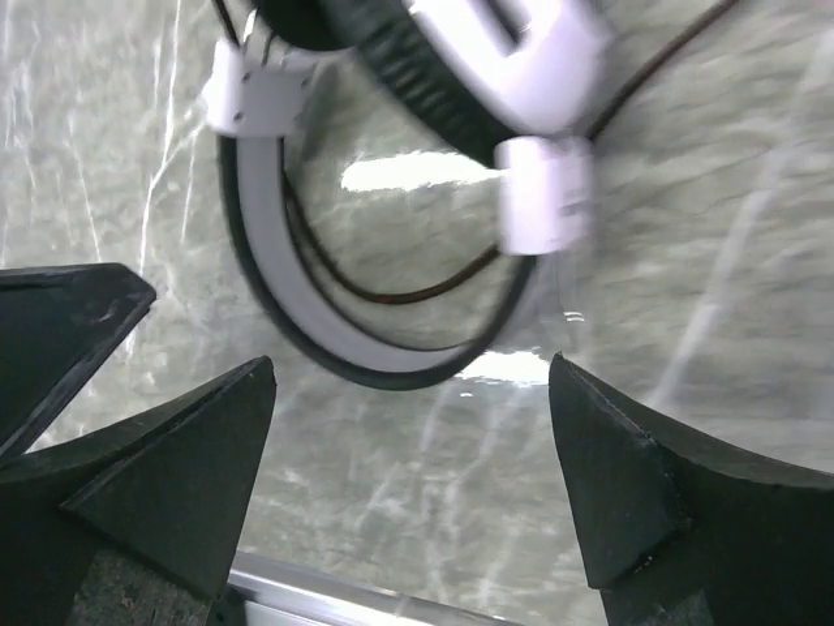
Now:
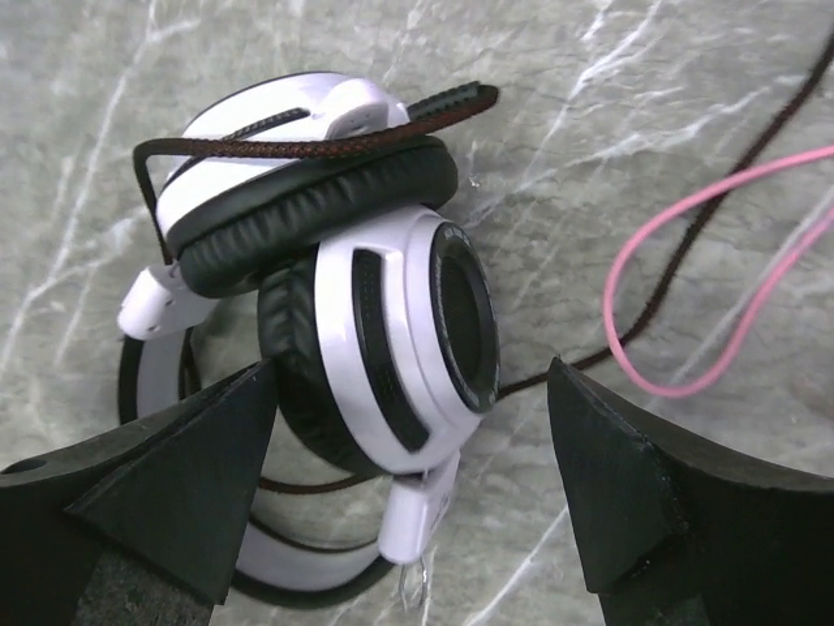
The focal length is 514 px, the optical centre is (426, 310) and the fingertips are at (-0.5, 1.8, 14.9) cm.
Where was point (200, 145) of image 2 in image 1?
out of view
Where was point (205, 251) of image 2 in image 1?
out of view
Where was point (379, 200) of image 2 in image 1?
out of view
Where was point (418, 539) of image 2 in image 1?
[553, 223]
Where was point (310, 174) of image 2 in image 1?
out of view
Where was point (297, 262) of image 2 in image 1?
out of view
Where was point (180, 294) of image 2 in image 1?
[254, 69]
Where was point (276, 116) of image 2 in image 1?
out of view
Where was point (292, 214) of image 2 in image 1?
out of view
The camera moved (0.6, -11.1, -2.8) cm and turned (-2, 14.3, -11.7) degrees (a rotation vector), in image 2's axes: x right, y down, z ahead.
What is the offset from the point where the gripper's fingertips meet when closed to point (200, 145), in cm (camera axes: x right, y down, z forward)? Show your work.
Match in image 1: out of view, so can't triangulate
Estimated depth: about 13.7 cm
Right of the camera = (x - centre x) * depth / focal length = (200 - 426) * 13.7 / 514 = -6.0 cm
Down from the camera = (y - centre y) * depth / focal length = (145 - 310) * 13.7 / 514 = -4.4 cm
Offset = (right, down, depth) - fingertips = (-6.0, -4.4, 13.7) - (-0.5, 1.8, 14.9) = (-5.5, -6.2, -1.2) cm
Would closing now pinch that exact spot? no
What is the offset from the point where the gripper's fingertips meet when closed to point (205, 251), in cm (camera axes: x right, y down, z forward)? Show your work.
Match in image 1: out of view, so can't triangulate
Estimated depth: about 15.0 cm
Right of the camera = (x - centre x) * depth / focal length = (205 - 426) * 15.0 / 514 = -6.4 cm
Down from the camera = (y - centre y) * depth / focal length = (251 - 310) * 15.0 / 514 = -1.7 cm
Offset = (right, down, depth) - fingertips = (-6.4, -1.7, 15.0) - (-0.5, 1.8, 14.9) = (-5.9, -3.5, 0.1) cm
Would closing now pinch that exact spot? no
